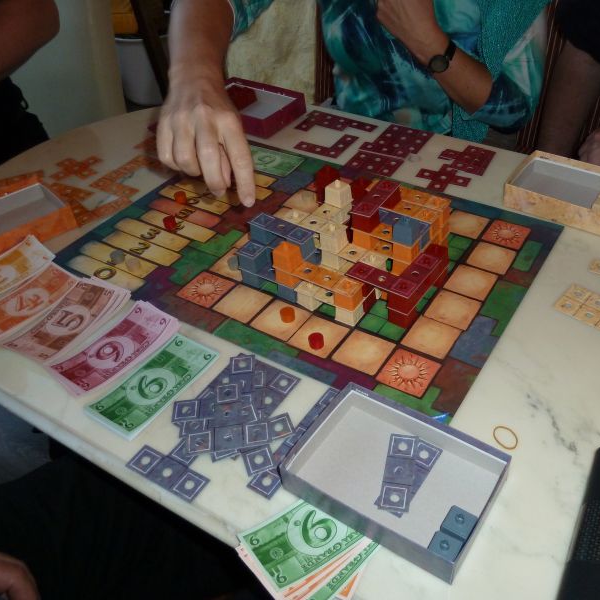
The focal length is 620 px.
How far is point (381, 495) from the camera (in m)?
0.485
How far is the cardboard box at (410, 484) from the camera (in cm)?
50.1
